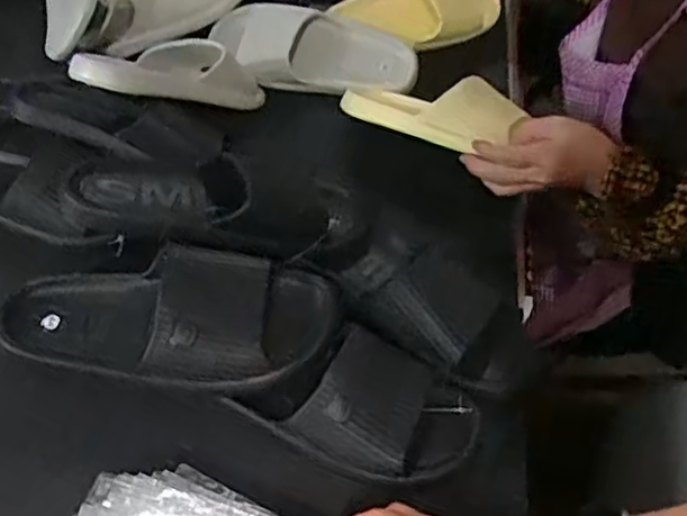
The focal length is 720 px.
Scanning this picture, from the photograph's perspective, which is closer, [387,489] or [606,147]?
[387,489]

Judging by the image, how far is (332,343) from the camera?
61.3 cm

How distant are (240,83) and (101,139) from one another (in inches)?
6.97

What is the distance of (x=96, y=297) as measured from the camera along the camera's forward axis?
62.5 cm

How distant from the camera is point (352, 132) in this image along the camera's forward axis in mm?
844

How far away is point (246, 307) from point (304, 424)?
107mm

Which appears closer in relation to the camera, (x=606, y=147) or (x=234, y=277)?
(x=234, y=277)

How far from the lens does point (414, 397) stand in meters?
0.610

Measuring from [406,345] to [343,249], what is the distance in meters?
0.121

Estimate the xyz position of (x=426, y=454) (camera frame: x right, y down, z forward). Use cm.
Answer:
(6.6, 15.6, 57.8)

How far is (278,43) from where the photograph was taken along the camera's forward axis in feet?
2.930

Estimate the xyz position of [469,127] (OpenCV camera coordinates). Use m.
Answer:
(0.130, -0.136, 0.763)

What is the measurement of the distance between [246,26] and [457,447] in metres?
0.580

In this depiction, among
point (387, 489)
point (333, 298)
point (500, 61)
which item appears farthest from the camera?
point (500, 61)

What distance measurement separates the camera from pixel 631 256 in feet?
2.649

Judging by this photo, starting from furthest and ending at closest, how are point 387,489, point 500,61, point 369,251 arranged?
1. point 500,61
2. point 369,251
3. point 387,489

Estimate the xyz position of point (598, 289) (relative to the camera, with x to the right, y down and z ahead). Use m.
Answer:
(0.338, 0.042, 0.984)

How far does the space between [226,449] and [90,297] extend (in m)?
0.181

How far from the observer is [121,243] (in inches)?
26.10

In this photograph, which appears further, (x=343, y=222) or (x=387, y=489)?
(x=343, y=222)

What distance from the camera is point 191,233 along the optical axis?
2.169ft

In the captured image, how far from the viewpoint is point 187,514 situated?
0.507 m

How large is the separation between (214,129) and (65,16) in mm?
254
